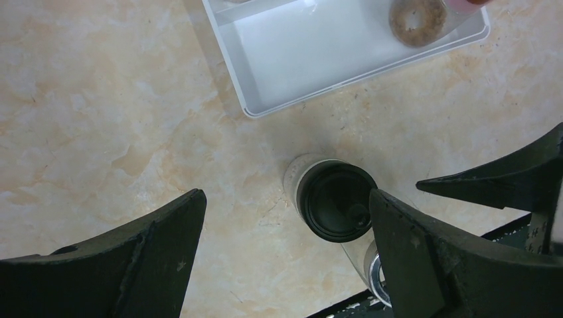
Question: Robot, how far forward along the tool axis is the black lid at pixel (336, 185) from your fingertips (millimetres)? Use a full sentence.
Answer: The black lid at pixel (336, 185) lies ahead of the gripper tips, along the gripper axis, by 43 millimetres.

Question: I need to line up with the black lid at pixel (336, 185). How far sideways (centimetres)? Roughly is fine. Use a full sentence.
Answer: Measured left/right from the fingertips, the black lid at pixel (336, 185) sits 4 centimetres right.

